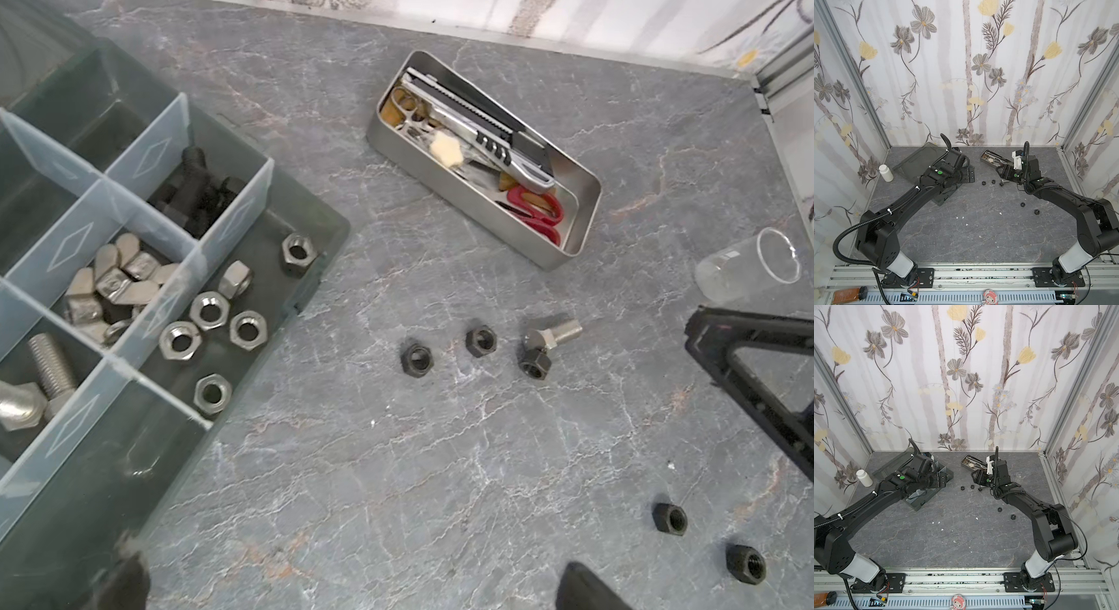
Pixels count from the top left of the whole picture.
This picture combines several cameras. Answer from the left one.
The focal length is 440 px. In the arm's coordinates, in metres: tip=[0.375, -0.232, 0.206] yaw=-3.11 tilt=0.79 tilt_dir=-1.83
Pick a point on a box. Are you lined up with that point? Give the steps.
Box: pixel (116, 487)
Going straight down, the gripper lands at: (260, 507)
Error right in the picture ≈ -0.085 m
Error up in the picture ≈ 0.014 m
Picture right, in the arm's axes = (cos(yaw), sin(yaw)) = (cos(-3.11), sin(-3.11)) = (-1.000, -0.032)
Picture up, in the arm's axes = (-sin(yaw), cos(yaw)) = (0.032, -1.000)
Move = error right × picture right + error up × picture up = -0.085 × (-1.000, -0.032) + 0.014 × (0.032, -1.000) = (0.085, -0.011) m
Target = tip + move = (0.375, -0.232) + (0.085, -0.011) = (0.460, -0.243) m
Distance to move = √(0.085² + (-0.011)²) = 0.086 m
Lined up (within 0.02 m)? 0.086 ≥ 0.02, so no
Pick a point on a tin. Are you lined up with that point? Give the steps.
Tin: pixel (586, 209)
Going straight down, the gripper lands at: (260, 507)
Error right in the picture ≈ 0.266 m
Error up in the picture ≈ 0.225 m
Picture right, in the arm's axes = (cos(yaw), sin(yaw)) = (cos(-3.11), sin(-3.11)) = (-1.000, -0.032)
Picture up, in the arm's axes = (-sin(yaw), cos(yaw)) = (0.032, -1.000)
Move = error right × picture right + error up × picture up = 0.266 × (-1.000, -0.032) + 0.225 × (0.032, -1.000) = (-0.259, -0.234) m
Target = tip + move = (0.375, -0.232) + (-0.259, -0.234) = (0.116, -0.466) m
Distance to move = √((-0.259)² + (-0.234)²) = 0.349 m
Lined up (within 0.02 m)? 0.349 ≥ 0.02, so no
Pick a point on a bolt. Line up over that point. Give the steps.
Bolt: pixel (555, 332)
Going straight down, the gripper lands at: (260, 507)
Error right in the picture ≈ 0.222 m
Error up in the picture ≈ 0.118 m
Picture right, in the arm's axes = (cos(yaw), sin(yaw)) = (cos(-3.11), sin(-3.11)) = (-1.000, -0.032)
Picture up, in the arm's axes = (-sin(yaw), cos(yaw)) = (0.032, -1.000)
Move = error right × picture right + error up × picture up = 0.222 × (-1.000, -0.032) + 0.118 × (0.032, -1.000) = (-0.218, -0.125) m
Target = tip + move = (0.375, -0.232) + (-0.218, -0.125) = (0.157, -0.357) m
Distance to move = √((-0.218)² + (-0.125)²) = 0.251 m
Already lined up (within 0.02 m)? 0.251 ≥ 0.02, so no
